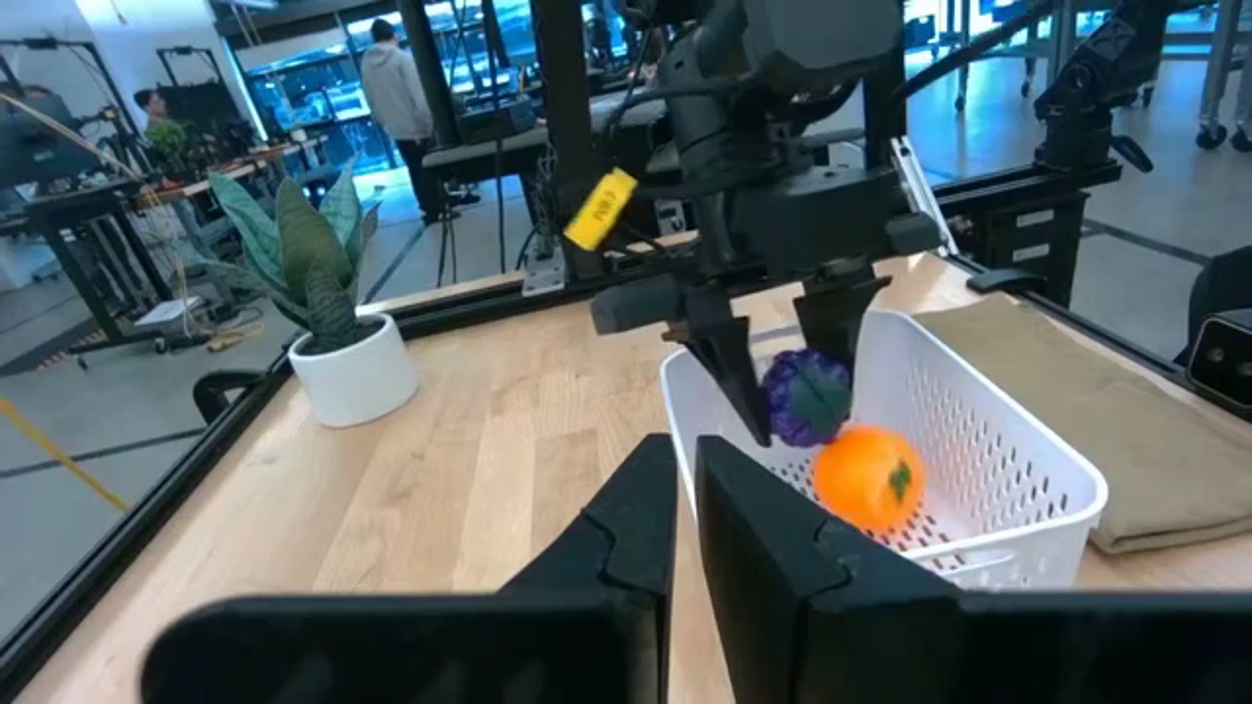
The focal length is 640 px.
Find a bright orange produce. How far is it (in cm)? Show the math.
Pixel: (867, 468)
Endpoints: (835, 443), (908, 516)
Size in the image = sqrt((908 - 835)^2 + (516 - 443)^2) = 103 px
True size: about 4.7 cm
Depth = focal length * true size / size in the image = 640 * 4.7 / 103 = 29.2 cm
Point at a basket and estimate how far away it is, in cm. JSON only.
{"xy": [914, 384], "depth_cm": 36.0}
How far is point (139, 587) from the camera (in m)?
0.428
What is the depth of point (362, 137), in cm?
424.0
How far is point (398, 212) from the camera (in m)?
4.503
